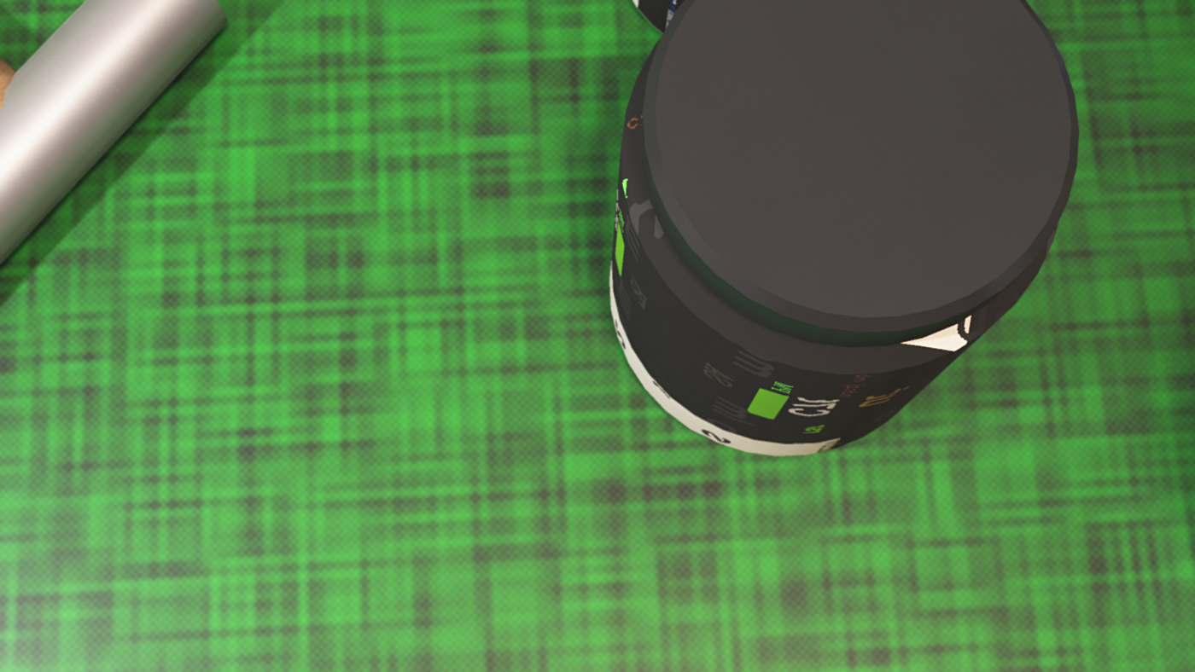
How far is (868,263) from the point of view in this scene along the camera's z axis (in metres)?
0.255

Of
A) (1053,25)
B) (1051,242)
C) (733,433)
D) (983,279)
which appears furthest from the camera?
(1053,25)

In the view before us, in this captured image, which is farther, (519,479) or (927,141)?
(519,479)

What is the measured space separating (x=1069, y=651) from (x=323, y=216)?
0.670 ft

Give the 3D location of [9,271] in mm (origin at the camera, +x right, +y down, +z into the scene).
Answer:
(-142, -16, 372)

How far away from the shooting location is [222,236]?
1.229 ft

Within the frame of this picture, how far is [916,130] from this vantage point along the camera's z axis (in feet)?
0.854

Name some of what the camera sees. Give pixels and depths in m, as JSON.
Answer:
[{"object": "jar", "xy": [831, 205], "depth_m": 0.257}]

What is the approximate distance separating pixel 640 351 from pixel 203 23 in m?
0.134

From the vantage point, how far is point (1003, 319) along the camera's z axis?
372 millimetres

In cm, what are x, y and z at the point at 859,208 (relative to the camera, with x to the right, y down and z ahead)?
(4.4, -2.1, 25.7)

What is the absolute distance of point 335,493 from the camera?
14.18 inches

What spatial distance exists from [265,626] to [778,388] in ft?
0.457

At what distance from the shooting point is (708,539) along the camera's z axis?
359mm

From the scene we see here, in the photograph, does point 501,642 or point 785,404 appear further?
point 501,642

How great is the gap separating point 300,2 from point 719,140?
16.9cm

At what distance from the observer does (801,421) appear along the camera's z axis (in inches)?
12.42

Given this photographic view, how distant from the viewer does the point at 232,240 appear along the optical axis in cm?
37.4
